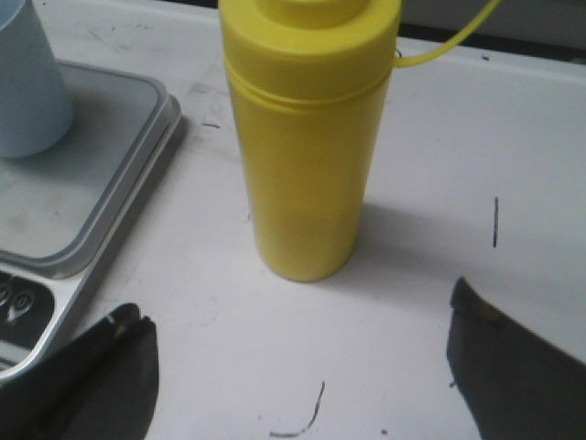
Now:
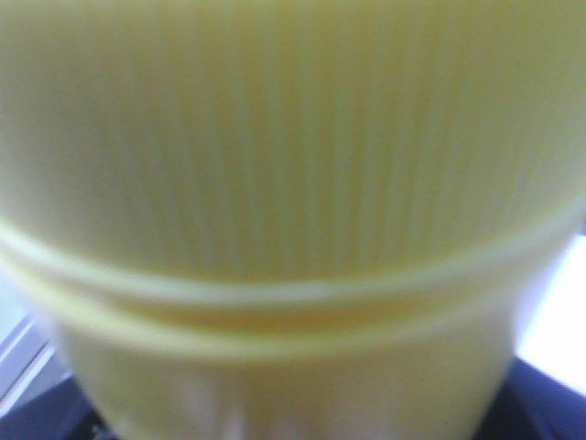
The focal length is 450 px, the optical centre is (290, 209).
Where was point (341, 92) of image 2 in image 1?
out of view
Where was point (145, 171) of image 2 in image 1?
out of view
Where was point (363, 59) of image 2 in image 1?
out of view
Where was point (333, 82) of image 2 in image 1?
out of view
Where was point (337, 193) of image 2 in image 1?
out of view
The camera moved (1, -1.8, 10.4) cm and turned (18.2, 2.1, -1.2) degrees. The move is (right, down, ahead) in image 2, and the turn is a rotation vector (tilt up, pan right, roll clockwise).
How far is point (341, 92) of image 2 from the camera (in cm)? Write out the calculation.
Same point in image 1: out of view, so can't triangulate
Depth by eye ≈ 6.1 cm
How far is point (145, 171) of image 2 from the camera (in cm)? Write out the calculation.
Same point in image 1: out of view, so can't triangulate
Depth by eye ≈ 6.8 cm
